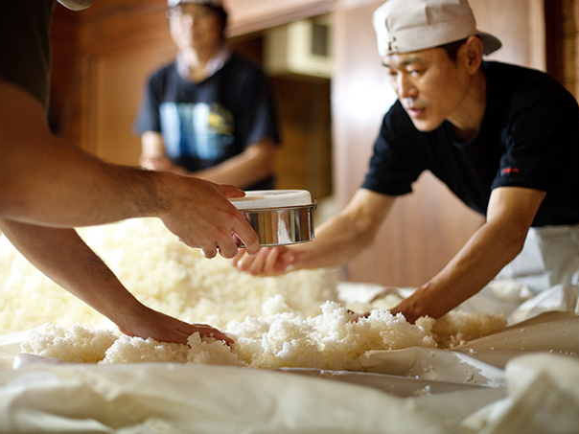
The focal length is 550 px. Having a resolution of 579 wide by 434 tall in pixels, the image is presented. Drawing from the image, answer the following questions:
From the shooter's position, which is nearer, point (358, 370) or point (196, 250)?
point (358, 370)

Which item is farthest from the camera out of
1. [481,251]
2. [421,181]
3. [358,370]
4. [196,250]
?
[421,181]

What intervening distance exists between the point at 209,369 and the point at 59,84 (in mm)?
3766

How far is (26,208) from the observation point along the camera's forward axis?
665 millimetres

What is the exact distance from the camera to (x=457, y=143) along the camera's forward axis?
4.31ft

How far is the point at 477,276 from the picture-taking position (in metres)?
1.05

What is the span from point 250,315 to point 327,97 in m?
3.71

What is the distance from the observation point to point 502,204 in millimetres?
1087

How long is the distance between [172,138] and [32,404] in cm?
215

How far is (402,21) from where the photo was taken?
115cm

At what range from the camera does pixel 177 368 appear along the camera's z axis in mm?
629

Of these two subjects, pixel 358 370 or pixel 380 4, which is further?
pixel 380 4

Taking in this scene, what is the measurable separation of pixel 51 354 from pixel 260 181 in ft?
5.34

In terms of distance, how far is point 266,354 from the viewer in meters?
0.85

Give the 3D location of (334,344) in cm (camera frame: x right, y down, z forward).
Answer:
(7, 20, 87)

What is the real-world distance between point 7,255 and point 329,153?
3739 mm

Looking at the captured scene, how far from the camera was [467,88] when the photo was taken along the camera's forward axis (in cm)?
122

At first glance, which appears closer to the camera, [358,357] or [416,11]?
[358,357]

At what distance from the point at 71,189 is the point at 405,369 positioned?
0.55 m

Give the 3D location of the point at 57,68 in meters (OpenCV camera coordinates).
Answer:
(-1.64, -1.05, 3.85)

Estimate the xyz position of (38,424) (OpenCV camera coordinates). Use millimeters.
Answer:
(-243, 201, 526)

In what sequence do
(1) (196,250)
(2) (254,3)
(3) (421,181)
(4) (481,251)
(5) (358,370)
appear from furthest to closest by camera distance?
(2) (254,3) > (3) (421,181) > (1) (196,250) > (4) (481,251) > (5) (358,370)

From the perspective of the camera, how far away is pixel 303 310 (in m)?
1.23
